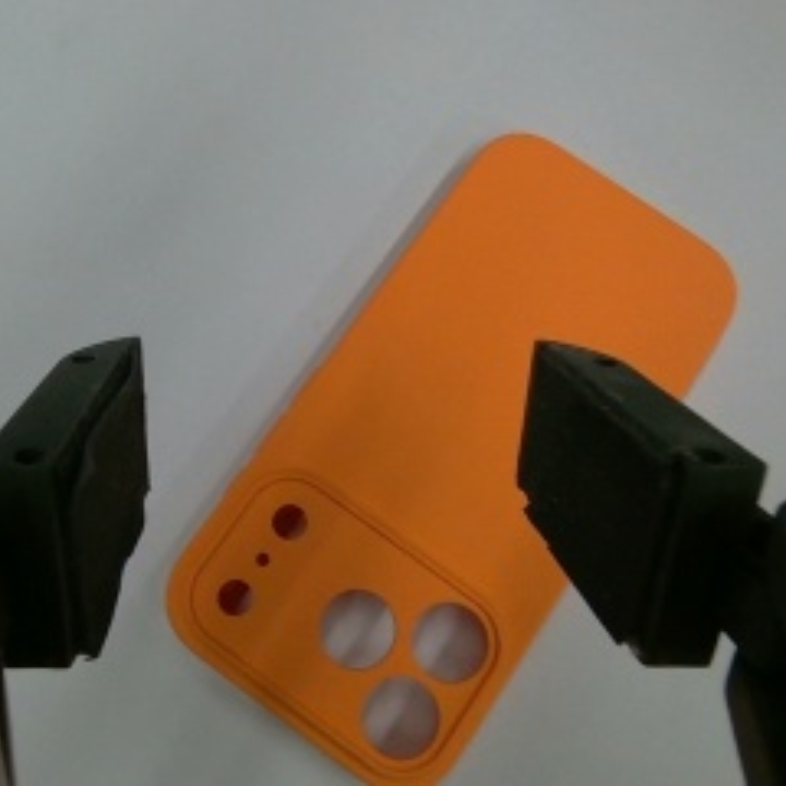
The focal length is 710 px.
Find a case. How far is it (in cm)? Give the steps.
Position in the image: (466, 476)
Opposite edges: (279, 716), (627, 193)
Size in the image = √((627 − 279)² + (716 − 193)²) = 628 px
Real size ≈ 15.3 cm
Depth = focal length × real size / size in the image = 710 × 15.3 / 628 = 17.3 cm
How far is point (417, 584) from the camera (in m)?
0.161
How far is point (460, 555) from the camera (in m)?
0.163
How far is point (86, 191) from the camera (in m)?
0.190
